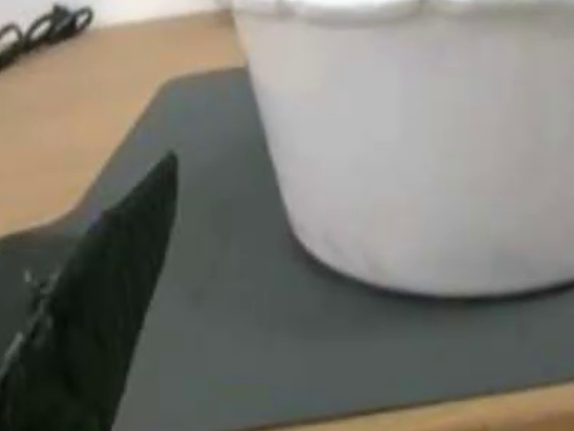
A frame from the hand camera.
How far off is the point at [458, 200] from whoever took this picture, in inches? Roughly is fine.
10
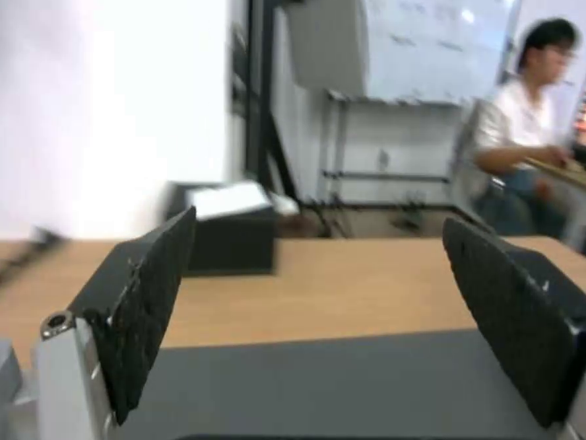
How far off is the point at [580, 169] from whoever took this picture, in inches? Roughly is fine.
59
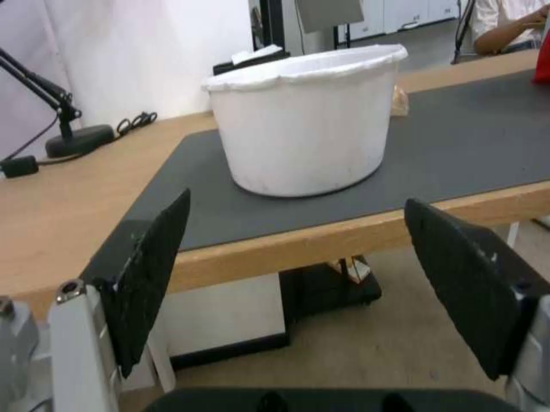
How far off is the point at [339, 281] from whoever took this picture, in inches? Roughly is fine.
52
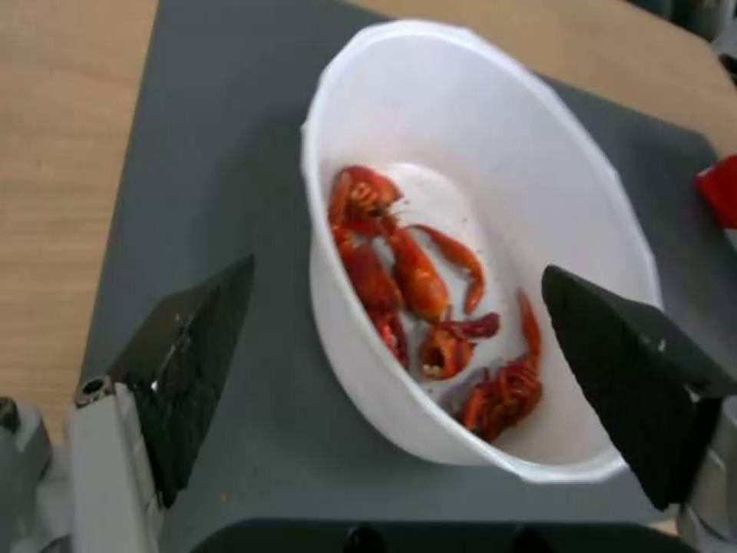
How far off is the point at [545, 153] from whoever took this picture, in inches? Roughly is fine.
11
